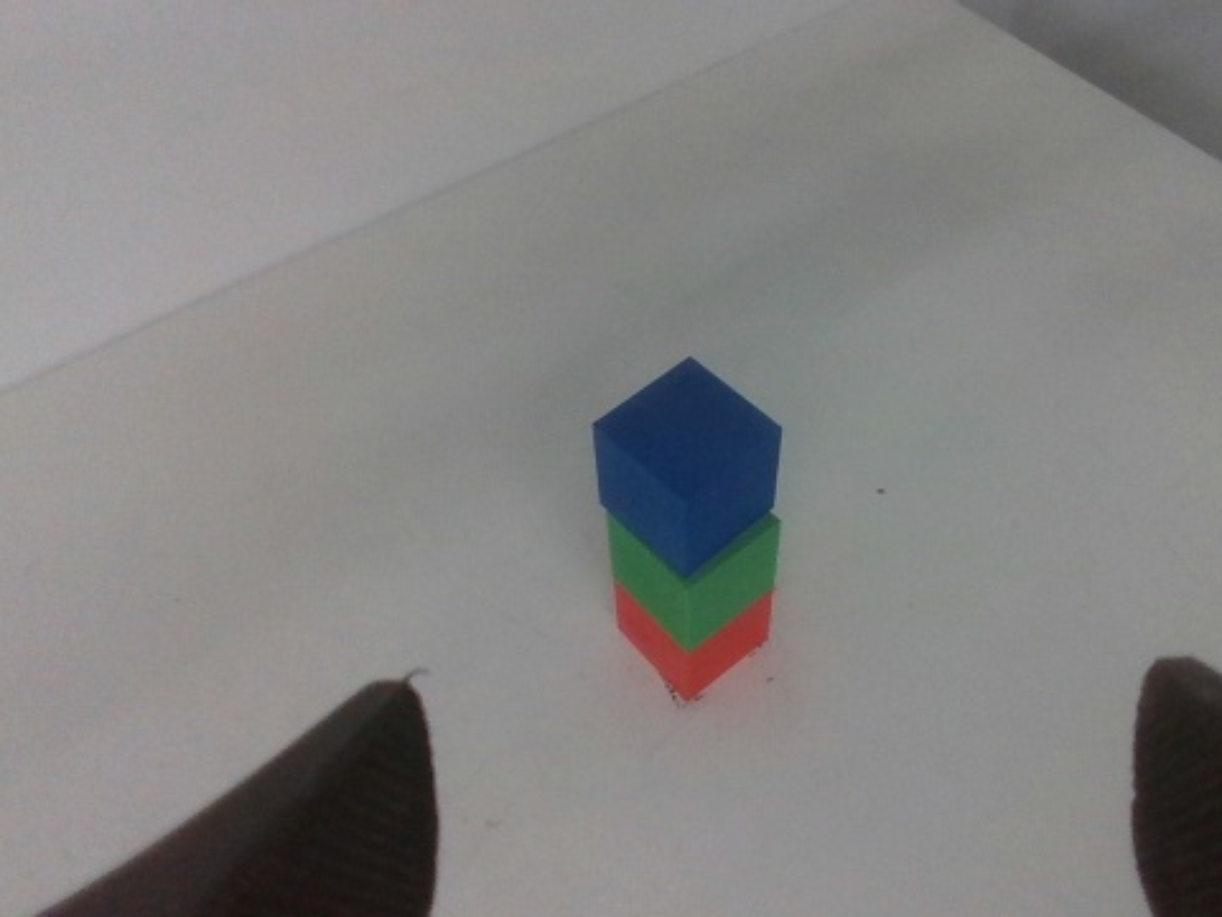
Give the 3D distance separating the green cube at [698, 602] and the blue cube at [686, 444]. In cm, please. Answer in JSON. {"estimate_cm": 7.2}
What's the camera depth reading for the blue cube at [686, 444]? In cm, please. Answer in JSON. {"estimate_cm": 41.0}
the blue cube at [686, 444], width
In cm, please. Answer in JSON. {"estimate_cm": 6.9}
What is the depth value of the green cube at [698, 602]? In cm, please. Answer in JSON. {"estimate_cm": 44.9}
